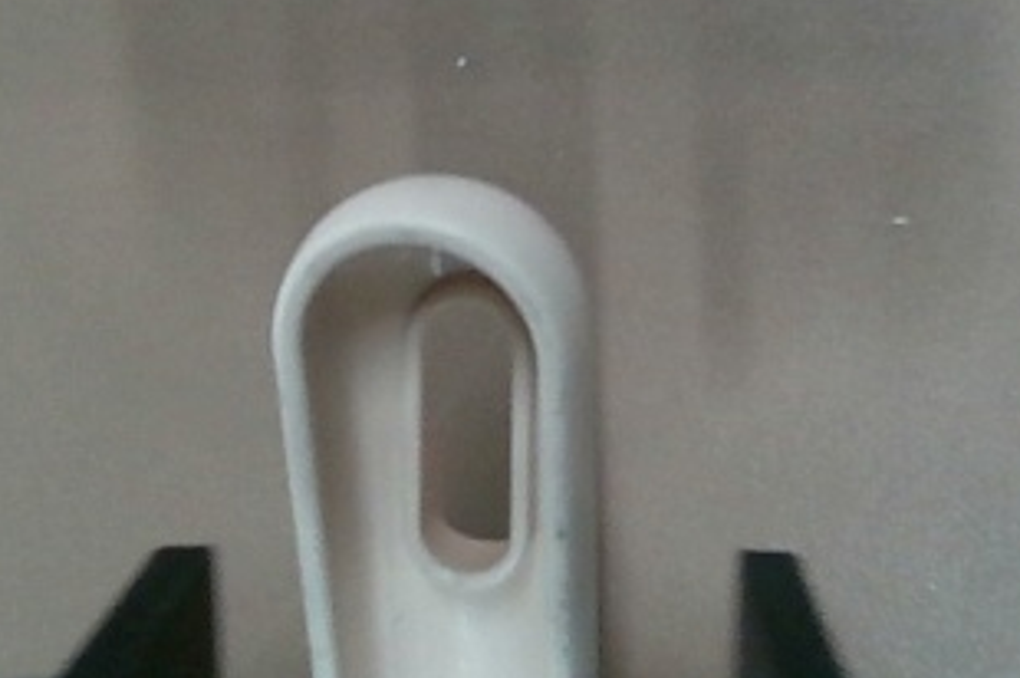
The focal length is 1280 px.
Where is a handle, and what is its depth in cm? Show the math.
Pixel: (445, 554)
Edges: (303, 567), (592, 560)
Apparent size = sqrt((592 - 303)^2 + (567 - 560)^2) = 289 px
Actual size: about 3.0 cm
Depth = focal length * actual size / apparent size = 1280 * 3.0 / 289 = 13.3 cm
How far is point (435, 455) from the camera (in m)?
0.22
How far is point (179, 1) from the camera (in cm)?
22.9
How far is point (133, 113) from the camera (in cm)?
23.2
